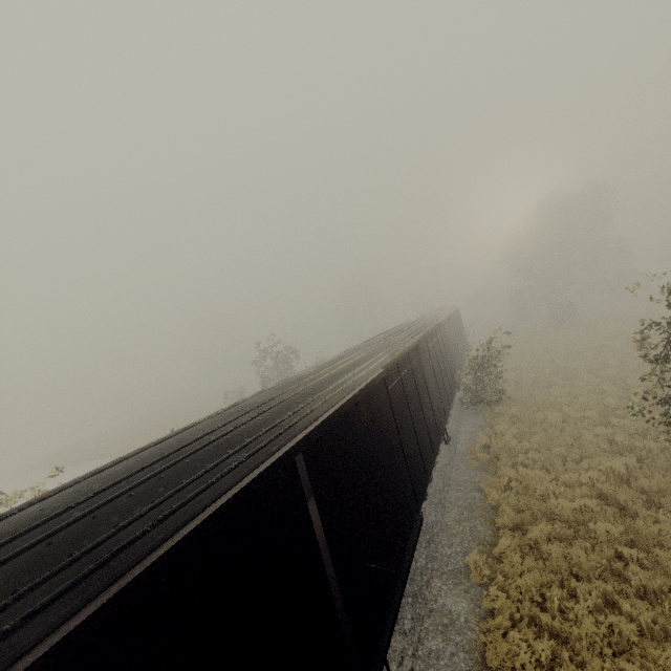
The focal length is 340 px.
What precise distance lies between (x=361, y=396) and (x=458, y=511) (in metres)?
6.26

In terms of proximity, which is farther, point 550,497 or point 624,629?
point 550,497

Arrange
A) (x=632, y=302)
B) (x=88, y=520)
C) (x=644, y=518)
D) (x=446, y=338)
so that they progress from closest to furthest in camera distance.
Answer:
(x=88, y=520)
(x=644, y=518)
(x=446, y=338)
(x=632, y=302)

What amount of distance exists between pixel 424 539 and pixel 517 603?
2324 millimetres

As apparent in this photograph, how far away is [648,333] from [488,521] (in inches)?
248

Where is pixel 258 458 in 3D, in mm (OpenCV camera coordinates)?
(-870, 1391, 3789)

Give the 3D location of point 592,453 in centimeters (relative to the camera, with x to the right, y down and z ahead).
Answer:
(861, 395, 1123)

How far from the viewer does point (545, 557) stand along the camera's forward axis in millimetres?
7695

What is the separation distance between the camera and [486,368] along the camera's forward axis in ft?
54.9

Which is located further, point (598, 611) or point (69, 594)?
point (598, 611)

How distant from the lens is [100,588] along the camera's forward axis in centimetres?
216

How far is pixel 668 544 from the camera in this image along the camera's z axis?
7227 millimetres

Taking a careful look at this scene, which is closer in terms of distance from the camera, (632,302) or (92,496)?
(92,496)

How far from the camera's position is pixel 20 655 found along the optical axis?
1.78 m

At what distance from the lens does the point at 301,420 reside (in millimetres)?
4840

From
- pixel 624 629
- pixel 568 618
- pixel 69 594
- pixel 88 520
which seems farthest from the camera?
pixel 568 618
